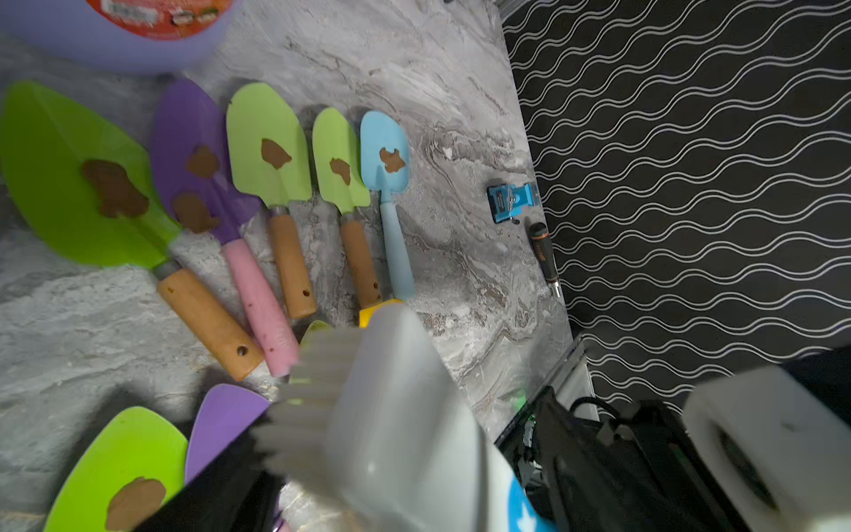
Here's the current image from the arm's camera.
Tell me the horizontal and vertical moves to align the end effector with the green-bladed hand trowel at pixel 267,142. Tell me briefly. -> Shift it 13.3 cm left and 5.0 cm up.
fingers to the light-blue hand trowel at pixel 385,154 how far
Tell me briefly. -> approx 30.8 cm
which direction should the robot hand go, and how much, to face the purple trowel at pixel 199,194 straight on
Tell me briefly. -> Adjust 16.3 cm left and 2.4 cm up.
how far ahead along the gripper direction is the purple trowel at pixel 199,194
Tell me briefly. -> Close to 15.3 cm.
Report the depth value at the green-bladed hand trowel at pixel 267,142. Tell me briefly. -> The green-bladed hand trowel at pixel 267,142 sits about 26.2 cm away.
